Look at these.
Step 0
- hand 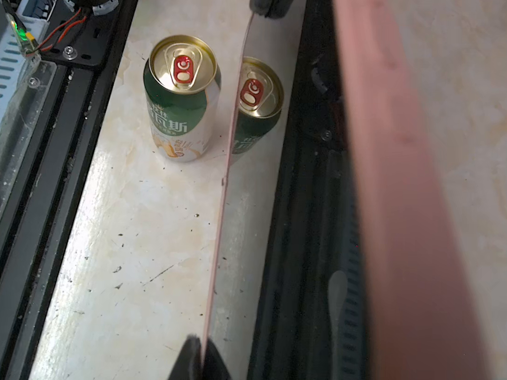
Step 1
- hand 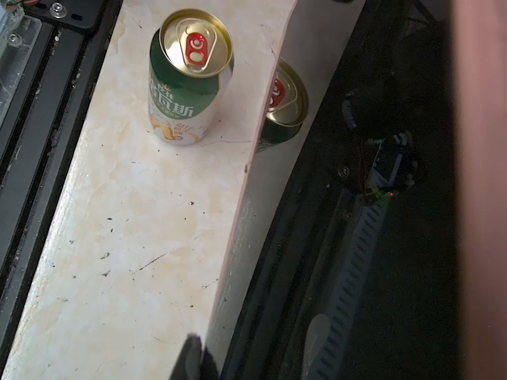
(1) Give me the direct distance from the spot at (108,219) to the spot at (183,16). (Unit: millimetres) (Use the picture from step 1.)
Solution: Around 176 millimeters
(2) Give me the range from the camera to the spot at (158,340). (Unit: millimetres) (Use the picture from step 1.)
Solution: Around 270 millimeters
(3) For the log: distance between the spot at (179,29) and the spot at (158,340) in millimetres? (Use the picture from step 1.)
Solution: Around 238 millimeters
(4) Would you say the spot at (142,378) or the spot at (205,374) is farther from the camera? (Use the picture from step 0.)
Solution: The spot at (142,378)
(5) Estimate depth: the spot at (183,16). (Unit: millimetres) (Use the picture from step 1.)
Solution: Around 223 millimeters
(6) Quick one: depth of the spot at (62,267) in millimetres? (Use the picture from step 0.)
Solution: Around 279 millimeters
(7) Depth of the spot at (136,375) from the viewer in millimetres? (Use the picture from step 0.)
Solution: Around 267 millimeters
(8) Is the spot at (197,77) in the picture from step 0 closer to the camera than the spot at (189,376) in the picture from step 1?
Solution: No
